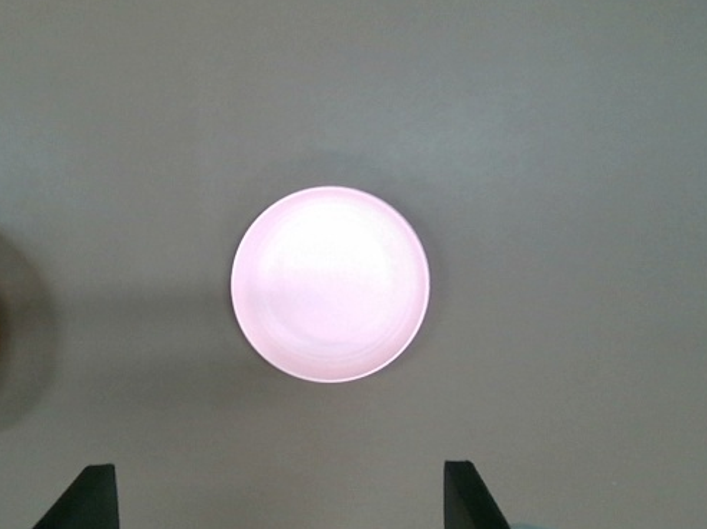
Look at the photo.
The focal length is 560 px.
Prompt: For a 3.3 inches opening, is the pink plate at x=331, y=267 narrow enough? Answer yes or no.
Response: no

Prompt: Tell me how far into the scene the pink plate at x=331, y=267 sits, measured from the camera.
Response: Estimated at 570 millimeters.

